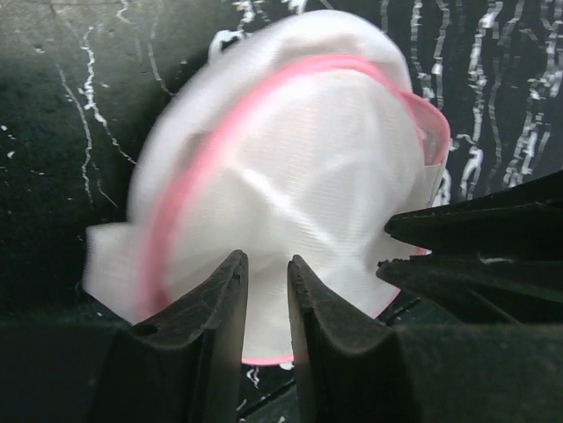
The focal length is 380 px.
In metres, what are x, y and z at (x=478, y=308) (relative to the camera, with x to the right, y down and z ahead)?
(0.083, 0.041, 0.161)

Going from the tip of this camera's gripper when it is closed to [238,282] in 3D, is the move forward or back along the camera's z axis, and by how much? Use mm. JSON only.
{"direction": "back", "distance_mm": 31}

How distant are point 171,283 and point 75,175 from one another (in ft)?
0.185

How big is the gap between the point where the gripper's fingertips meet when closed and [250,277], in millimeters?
12

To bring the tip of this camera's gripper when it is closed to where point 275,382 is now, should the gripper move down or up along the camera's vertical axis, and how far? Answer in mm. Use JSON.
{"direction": "down", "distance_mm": 91}

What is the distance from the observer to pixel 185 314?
86 millimetres

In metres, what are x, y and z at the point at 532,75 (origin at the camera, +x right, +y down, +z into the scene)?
(0.203, -0.110, 0.310)

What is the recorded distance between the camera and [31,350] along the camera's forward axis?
32 millimetres

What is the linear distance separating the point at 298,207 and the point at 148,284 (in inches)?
2.50

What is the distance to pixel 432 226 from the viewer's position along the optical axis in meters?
0.174

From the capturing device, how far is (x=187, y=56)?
0.511 ft

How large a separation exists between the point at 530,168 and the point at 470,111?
5.01 inches

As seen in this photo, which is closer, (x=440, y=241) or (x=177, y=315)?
(x=177, y=315)

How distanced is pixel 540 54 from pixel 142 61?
315mm

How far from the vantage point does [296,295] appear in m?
0.106

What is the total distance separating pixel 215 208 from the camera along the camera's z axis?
0.450ft

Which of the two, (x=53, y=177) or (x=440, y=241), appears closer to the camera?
(x=53, y=177)

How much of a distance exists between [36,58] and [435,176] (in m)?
0.187

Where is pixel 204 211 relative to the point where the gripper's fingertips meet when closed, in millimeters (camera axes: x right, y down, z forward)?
(-21, -19, -13)

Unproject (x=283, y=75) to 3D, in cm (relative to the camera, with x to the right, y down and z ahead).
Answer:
(0.1, -4.8, 13.6)

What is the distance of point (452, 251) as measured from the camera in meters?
0.182

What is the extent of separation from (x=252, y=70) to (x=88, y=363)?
119 millimetres

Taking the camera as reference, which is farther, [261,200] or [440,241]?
[440,241]

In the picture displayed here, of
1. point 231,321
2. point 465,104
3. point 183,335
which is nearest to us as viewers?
point 183,335

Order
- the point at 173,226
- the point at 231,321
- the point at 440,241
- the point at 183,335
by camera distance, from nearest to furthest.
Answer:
the point at 183,335 < the point at 231,321 < the point at 173,226 < the point at 440,241

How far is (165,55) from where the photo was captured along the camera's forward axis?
151mm

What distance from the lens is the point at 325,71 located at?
14.3 centimetres
